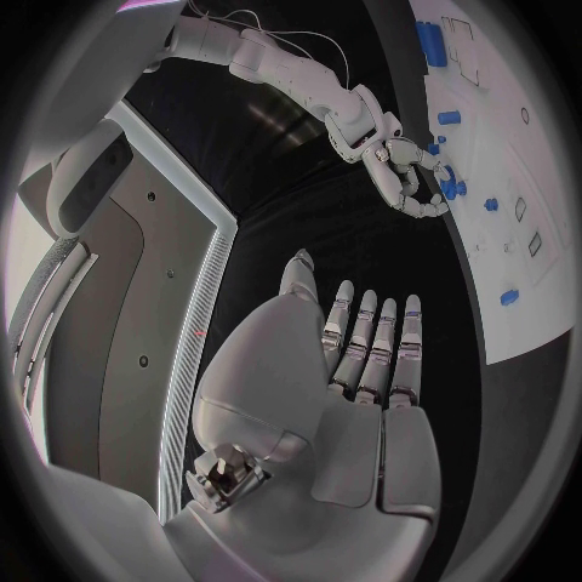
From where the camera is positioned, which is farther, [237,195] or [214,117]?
[237,195]

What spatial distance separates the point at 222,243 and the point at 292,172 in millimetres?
822

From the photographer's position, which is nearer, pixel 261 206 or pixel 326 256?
pixel 326 256

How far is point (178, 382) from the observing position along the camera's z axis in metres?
0.97

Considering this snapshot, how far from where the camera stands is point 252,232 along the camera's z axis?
1381 millimetres

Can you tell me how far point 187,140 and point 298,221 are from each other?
3.917 feet

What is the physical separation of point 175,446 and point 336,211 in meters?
1.70

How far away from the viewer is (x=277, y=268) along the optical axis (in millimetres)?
973

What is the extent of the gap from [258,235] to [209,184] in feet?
2.56

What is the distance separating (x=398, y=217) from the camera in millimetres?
605

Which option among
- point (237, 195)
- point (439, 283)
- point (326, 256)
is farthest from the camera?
point (237, 195)

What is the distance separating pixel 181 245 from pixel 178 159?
70.5 cm

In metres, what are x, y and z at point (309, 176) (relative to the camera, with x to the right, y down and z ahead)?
(0.136, -0.728, 1.180)

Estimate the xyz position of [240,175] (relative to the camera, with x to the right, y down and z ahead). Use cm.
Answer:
(-47.1, -83.7, 130.1)

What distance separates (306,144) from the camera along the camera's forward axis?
1019 mm

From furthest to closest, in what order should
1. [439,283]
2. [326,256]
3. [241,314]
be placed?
[241,314]
[326,256]
[439,283]

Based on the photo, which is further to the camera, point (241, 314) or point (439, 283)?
point (241, 314)

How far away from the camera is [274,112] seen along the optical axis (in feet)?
2.86

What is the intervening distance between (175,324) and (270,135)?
4.416 ft

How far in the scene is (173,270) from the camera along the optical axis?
1085 mm

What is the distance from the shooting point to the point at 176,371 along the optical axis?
38.51 inches

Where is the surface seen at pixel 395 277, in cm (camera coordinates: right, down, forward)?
(38.2, -4.0, 53.6)

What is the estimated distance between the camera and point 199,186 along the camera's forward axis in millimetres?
1317
